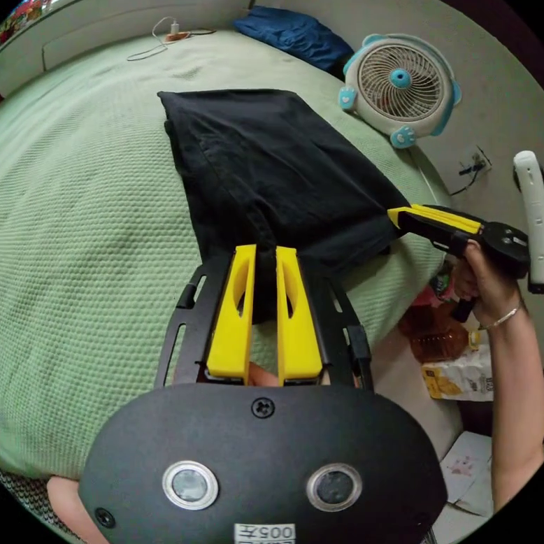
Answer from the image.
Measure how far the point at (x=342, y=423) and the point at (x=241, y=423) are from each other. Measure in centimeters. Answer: 2.9 centimeters.
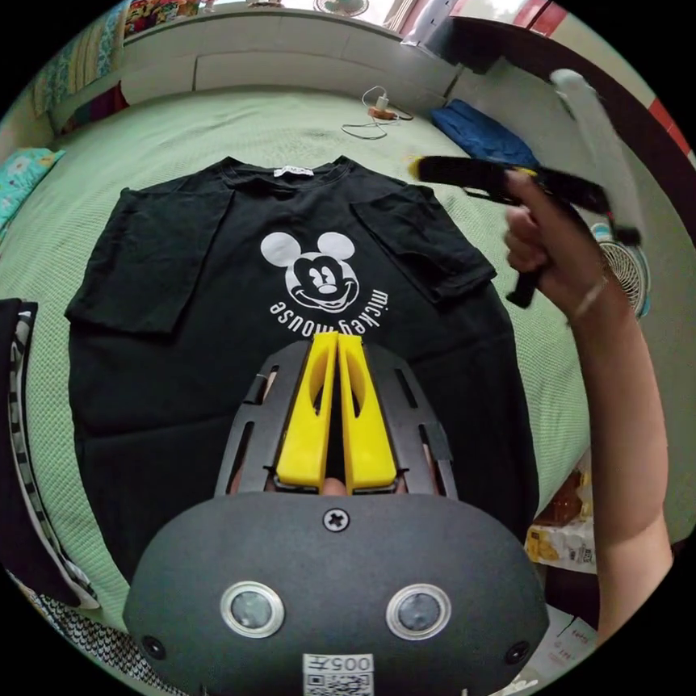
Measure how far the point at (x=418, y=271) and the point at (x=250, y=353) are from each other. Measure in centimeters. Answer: 24.4 centimeters.
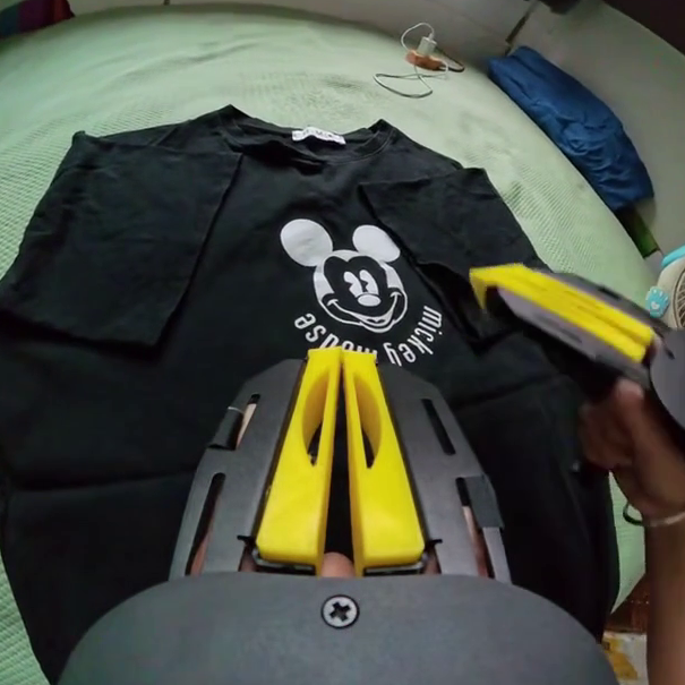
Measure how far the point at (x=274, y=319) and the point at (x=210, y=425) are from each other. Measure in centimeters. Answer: 9.5 centimeters.
